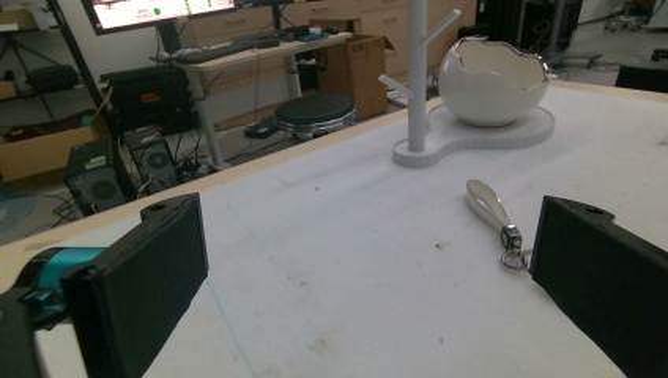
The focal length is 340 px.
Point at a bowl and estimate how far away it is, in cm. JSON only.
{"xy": [492, 76], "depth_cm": 39.8}
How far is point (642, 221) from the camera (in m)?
0.284
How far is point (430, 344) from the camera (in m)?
0.208
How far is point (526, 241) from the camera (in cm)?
27.7
